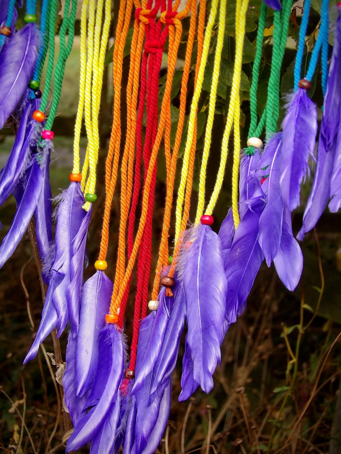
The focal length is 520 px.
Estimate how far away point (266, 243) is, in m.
0.365
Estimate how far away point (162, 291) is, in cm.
39.4
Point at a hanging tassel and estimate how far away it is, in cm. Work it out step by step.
Position in the image: (205, 301)
Edges: (204, 215), (205, 391)
Apparent size = sqrt((205 - 204)**2 + (391 - 215)**2) = 176 px
Physical size ~ 12.5 cm
Distance from the camera = focal length * physical size / apparent size = 520 * 12.5 / 176 = 36.9 cm
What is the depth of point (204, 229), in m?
0.384
